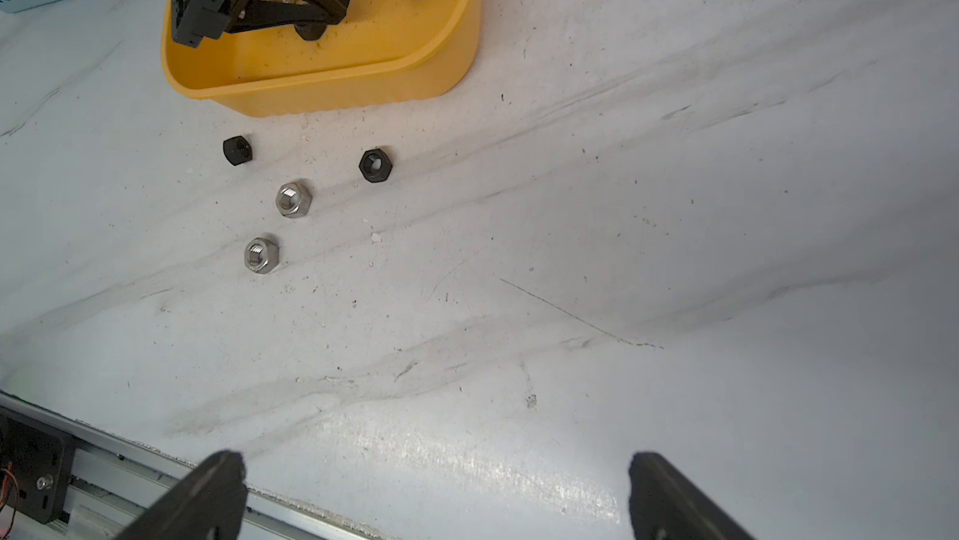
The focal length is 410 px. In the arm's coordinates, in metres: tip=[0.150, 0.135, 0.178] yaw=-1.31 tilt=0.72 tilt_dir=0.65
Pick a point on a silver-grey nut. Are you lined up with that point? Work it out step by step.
Silver-grey nut: pixel (263, 249)
Spot straight below the gripper: (525, 383)
Gap right in the picture ≈ -0.195 m
Gap up in the picture ≈ 0.084 m
Picture right, in the arm's axes = (cos(yaw), sin(yaw)) = (cos(-1.31), sin(-1.31)) = (0.258, -0.966)
Picture up, in the arm's axes = (-sin(yaw), cos(yaw)) = (0.966, 0.258)
Move = gap right · picture right + gap up · picture up = -0.195 · (0.258, -0.966) + 0.084 · (0.966, 0.258) = (0.031, 0.210) m
Goal = tip + move = (0.150, 0.135) + (0.031, 0.210) = (0.181, 0.345) m
Length of the move = √(0.031² + 0.210²) = 0.212 m
Lined up (within 0.02 m)? 0.212 ≥ 0.02, so no
